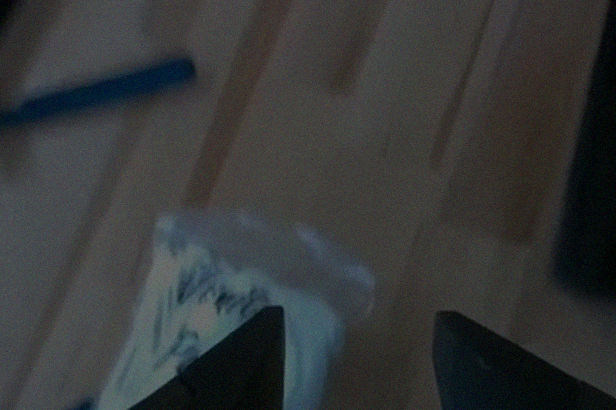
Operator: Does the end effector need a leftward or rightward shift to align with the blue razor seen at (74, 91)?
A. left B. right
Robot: A.
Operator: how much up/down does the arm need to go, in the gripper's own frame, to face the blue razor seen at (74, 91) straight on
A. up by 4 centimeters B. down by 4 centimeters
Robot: A.
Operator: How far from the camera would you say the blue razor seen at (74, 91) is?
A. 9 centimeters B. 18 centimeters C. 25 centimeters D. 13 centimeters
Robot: C.
